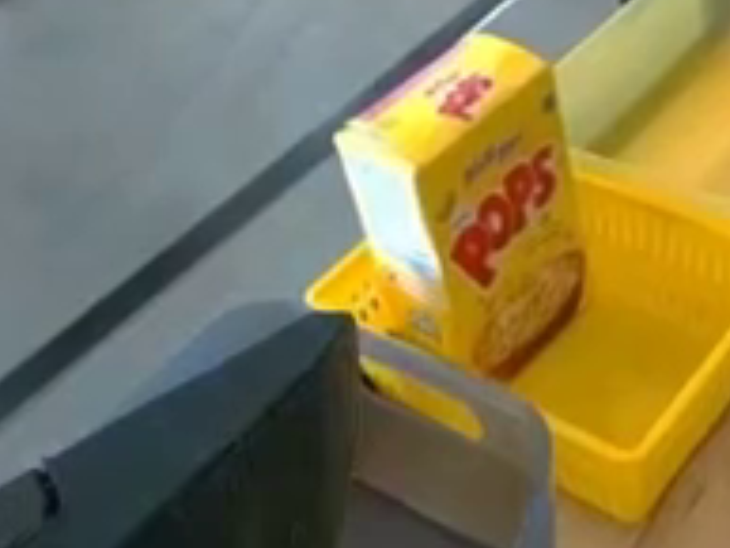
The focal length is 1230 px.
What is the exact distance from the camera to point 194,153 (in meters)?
2.208

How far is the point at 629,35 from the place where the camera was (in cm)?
57.1

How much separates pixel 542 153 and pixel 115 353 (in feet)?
4.912

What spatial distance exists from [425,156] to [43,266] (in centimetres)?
174.1

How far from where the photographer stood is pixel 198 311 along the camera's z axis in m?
1.906

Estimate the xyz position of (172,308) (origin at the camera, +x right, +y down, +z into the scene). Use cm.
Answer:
(-27.7, 4.6, 192.8)

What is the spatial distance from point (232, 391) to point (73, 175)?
2.211 m

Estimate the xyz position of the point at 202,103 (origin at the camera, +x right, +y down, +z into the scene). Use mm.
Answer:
(-287, -315, 2314)

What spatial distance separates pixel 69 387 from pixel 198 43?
87.8cm

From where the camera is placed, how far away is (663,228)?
464 millimetres

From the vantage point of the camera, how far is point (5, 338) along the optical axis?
197.0 centimetres

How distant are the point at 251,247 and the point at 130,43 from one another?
2.466 feet

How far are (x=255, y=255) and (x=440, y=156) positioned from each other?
61.78 inches

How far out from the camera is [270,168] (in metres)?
2.120

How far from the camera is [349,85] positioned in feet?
7.379

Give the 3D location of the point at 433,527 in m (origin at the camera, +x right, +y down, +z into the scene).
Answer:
(0.026, 0.089, 0.449)

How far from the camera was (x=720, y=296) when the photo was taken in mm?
462

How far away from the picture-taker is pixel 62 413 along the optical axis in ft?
5.959
